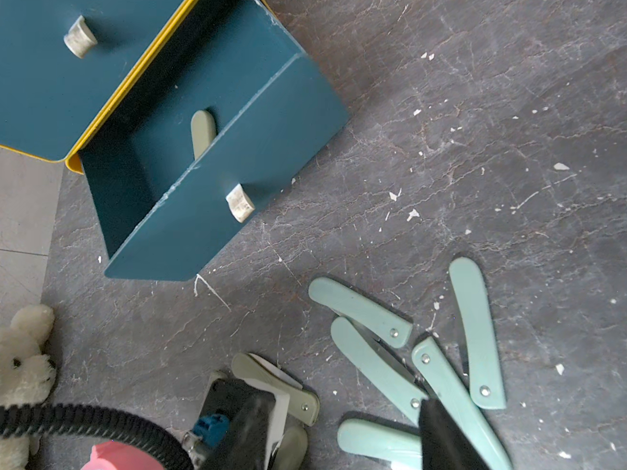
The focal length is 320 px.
estimated depth of the surface at (473, 351): 8.7 inches
the surface at (231, 74) vs the surface at (48, 386) nearer: the surface at (231, 74)
camera-to-surface at (296, 447) distance: 10.6 inches
depth reading for the surface at (5, 33): 7.7 inches
camera range to the surface at (377, 179): 11.5 inches
the surface at (48, 386) → the surface at (473, 351) length: 21.0 inches
the surface at (343, 8) camera range: 13.9 inches
distance the surface at (343, 8) to the surface at (377, 179): 7.8 inches
